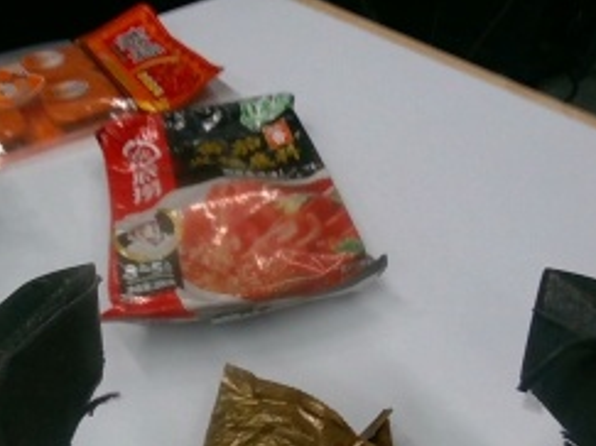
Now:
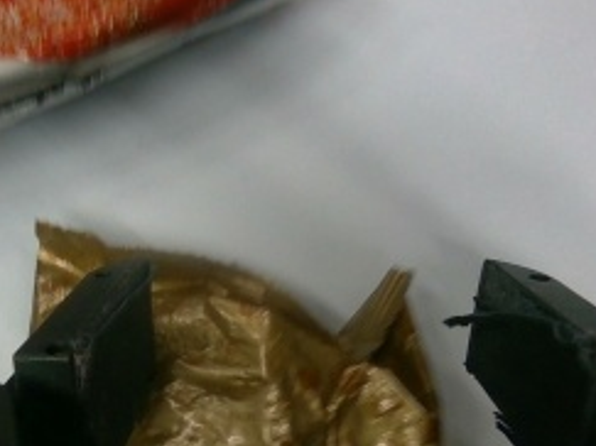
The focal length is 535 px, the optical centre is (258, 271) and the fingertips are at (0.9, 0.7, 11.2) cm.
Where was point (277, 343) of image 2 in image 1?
[327, 432]
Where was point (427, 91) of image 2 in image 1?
[421, 344]
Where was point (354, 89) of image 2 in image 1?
[383, 337]
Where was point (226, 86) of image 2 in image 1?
[320, 327]
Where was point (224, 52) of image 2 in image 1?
[320, 311]
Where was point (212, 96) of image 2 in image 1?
[312, 329]
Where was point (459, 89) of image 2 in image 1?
[438, 345]
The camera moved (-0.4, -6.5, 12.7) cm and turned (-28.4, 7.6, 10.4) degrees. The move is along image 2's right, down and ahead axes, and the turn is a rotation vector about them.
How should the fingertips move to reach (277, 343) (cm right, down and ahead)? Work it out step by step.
Match in image 1: (327, 432)
Lens distortion: small
Without the rotation = (327, 432) rotated by (28.4, -7.6, -10.4) degrees = (257, 153)
Shift in y = 153 - 343 = -190 px
Pixels from centre = 153 - 271 = -118 px
Depth = (focal length * move down - pixels from centre * move ahead) / shift = (535 * (-6.5) - (-118) * 12.7) / (-190) = (-3477.5 - (-1498.6)) / (-190) = -1978.9 / (-190) = 10.4 cm
Right of the camera = (x - centre x) * depth / focal length = (277 - 258) * 10.4 / 535 = 0.4 cm
Down from the camera = (y - centre y) * depth / focal length = (343 - 271) * 10.4 / 535 = 1.4 cm
From the fingertips = (right, down, depth) - fingertips = (0.4, 1.4, 10.4) - (0.9, 0.7, 11.2) = (-0.5, 0.7, -0.8) cm
Is that point where the fingertips would close? yes
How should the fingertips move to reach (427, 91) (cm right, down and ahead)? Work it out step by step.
Match in image 1: (421, 344)
Lens distortion: small
Without the rotation = (421, 344) rotated by (28.4, -7.6, -10.4) degrees = (339, 46)
Shift in x = 339 - 427 = -88 px
Pixels from centre = 339 - 258 = 81 px
Depth = (focal length * move right - pixels from centre * move ahead) / shift = (535 * (-0.4) - 81 * 12.7) / (-88) = (-214 - 1028.7) / (-88) = -1242.7 / (-88) = 14.1 cm
Right of the camera = (x - centre x) * depth / focal length = (427 - 258) * 14.1 / 535 = 4.5 cm
Down from the camera = (y - centre y) * depth / focal length = (91 - 271) * 14.1 / 535 = -4.7 cm
From the fingertips = (right, down, depth) - fingertips = (4.5, -4.7, 14.1) - (0.9, 0.7, 11.2) = (3.6, -5.4, 2.9) cm
Is that point where the fingertips would close? no
